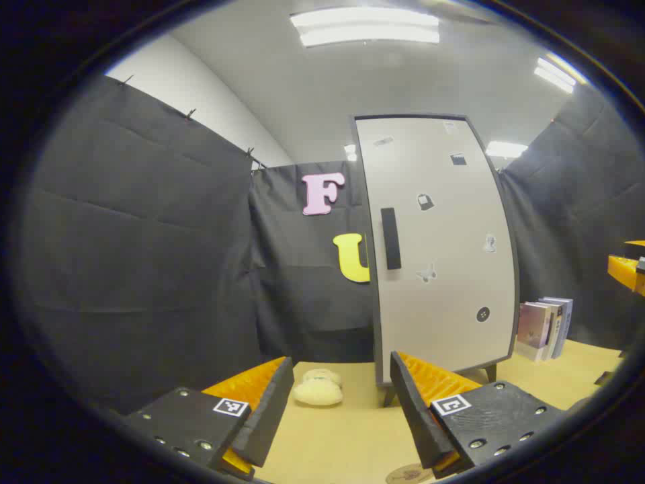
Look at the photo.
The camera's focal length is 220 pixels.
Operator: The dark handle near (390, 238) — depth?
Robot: 17.1 inches or so.
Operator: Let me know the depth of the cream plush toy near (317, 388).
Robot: The cream plush toy near (317, 388) sits about 18.9 inches away.
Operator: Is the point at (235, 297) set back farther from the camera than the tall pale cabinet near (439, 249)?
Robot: yes
